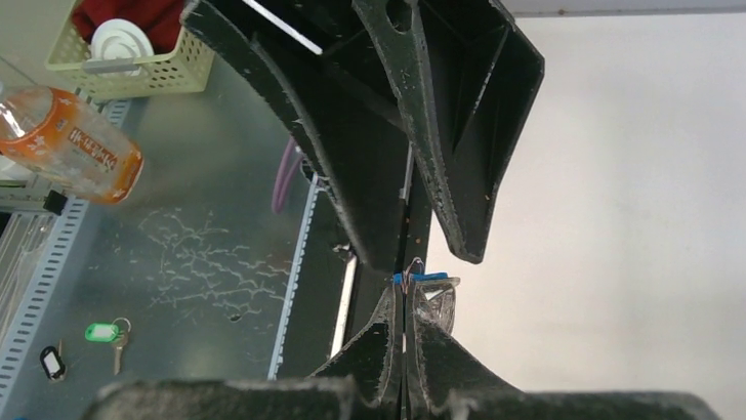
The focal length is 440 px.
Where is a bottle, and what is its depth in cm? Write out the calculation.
Pixel: (53, 135)
Opposite edges: (30, 169), (71, 93)
Span in pixels = sqrt((71 - 30)^2 + (169 - 93)^2) = 86 px
Real span ≈ 10.2 cm
Depth = focal length * real span / span in pixels = 440 * 10.2 / 86 = 52.2 cm
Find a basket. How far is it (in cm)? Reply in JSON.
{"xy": [171, 72], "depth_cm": 62.9}
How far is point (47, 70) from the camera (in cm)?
62.7
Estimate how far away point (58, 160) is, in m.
0.519
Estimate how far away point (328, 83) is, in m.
0.173
